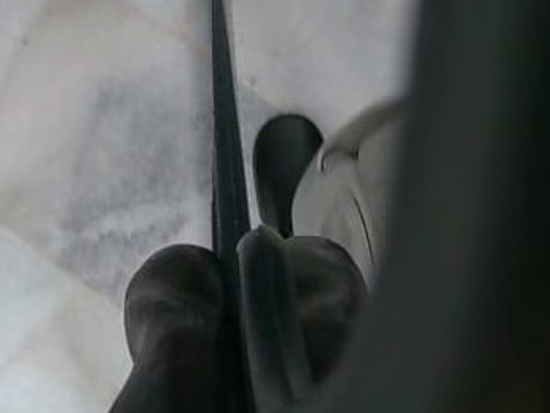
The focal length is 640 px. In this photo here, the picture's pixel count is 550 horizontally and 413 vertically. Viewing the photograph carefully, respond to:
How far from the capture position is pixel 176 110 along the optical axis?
56.6 centimetres

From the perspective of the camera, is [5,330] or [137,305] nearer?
[137,305]

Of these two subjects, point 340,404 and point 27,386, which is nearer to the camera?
point 340,404

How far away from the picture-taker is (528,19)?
8.8 cm

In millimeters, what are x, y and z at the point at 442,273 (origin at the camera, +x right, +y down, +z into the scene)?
(20, 8, 82)

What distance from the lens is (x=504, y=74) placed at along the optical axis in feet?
0.29

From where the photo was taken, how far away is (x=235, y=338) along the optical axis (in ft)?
0.27

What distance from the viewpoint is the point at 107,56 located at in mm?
558

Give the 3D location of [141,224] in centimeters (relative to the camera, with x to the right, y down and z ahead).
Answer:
(-12.1, 1.6, 57.7)

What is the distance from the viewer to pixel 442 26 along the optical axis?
102 mm

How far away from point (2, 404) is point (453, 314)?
613 millimetres

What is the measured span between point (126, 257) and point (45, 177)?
0.10 meters

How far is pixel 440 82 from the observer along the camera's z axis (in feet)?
0.32

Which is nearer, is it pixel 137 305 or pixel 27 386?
pixel 137 305

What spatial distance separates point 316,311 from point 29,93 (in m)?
0.54

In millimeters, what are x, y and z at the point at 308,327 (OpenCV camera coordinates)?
(4, 16, 85)

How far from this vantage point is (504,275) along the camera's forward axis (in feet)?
0.27

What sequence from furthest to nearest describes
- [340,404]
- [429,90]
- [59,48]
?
[59,48], [429,90], [340,404]

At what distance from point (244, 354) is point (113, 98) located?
0.51 metres

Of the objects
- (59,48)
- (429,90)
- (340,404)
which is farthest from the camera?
(59,48)

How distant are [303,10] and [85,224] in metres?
0.27

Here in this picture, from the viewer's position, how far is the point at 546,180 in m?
0.08

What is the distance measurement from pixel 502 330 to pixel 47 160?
1.791 feet
